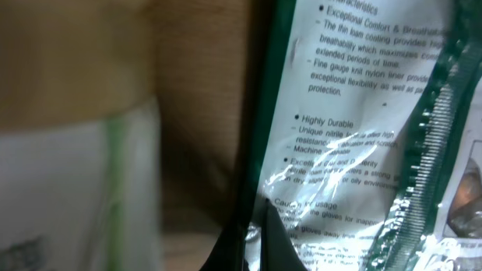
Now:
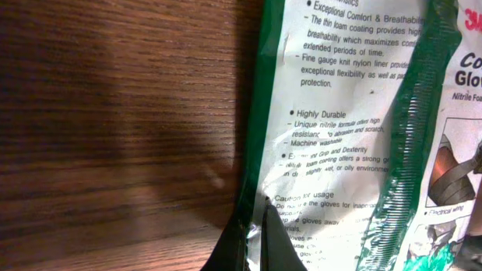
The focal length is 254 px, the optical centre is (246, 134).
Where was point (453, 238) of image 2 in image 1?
out of view
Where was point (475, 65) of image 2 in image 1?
out of view
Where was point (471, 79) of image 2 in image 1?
out of view
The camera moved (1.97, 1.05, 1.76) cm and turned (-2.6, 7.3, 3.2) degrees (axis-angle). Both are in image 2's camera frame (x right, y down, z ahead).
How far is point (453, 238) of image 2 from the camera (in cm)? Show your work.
In image 1: out of view, so can't triangulate
Depth ≈ 13.3 cm
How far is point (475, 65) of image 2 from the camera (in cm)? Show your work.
In image 1: out of view, so can't triangulate
Depth ≈ 10.3 cm
